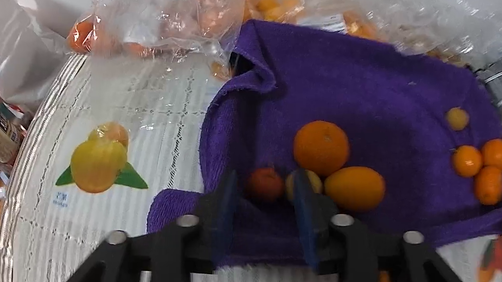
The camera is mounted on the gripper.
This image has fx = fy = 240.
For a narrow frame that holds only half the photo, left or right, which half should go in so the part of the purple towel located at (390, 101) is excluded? Left
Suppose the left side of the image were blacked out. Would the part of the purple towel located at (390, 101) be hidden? No
